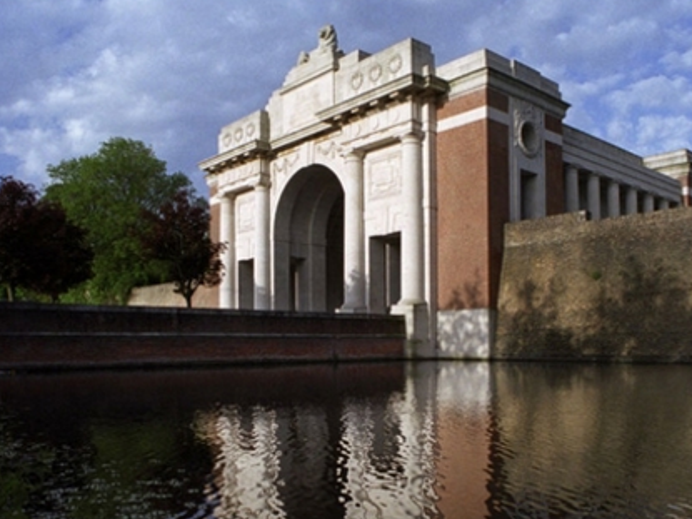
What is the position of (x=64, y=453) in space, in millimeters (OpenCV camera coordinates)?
(-2585, 1773, 7147)

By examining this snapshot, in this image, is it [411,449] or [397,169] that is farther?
[397,169]

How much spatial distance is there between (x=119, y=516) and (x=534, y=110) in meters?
25.8

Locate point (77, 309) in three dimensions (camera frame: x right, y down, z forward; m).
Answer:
(-6.95, 1.29, 20.12)

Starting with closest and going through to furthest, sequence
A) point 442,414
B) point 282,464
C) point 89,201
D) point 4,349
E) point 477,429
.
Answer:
point 282,464 < point 477,429 < point 442,414 < point 4,349 < point 89,201

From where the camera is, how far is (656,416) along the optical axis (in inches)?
365

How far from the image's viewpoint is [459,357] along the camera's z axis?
86.8 ft

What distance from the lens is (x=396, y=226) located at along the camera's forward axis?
93.8 feet

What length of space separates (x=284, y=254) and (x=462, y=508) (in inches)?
1210

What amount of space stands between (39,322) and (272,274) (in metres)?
16.2

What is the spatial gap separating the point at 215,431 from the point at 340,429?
139cm

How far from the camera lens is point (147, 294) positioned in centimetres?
4714

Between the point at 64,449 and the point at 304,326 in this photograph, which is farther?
the point at 304,326

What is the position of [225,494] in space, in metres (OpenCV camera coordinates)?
(-0.85, 1.67, 5.52)

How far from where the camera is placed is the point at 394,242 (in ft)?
104

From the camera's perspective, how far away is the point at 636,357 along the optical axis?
71.6 ft

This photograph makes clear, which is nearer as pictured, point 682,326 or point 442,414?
point 442,414

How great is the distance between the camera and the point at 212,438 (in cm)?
813

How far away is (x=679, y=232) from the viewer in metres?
22.5

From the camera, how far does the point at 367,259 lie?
29963mm

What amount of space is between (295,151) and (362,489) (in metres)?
29.0

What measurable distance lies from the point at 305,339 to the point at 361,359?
7.22ft

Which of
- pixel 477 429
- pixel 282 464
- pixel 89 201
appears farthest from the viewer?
pixel 89 201
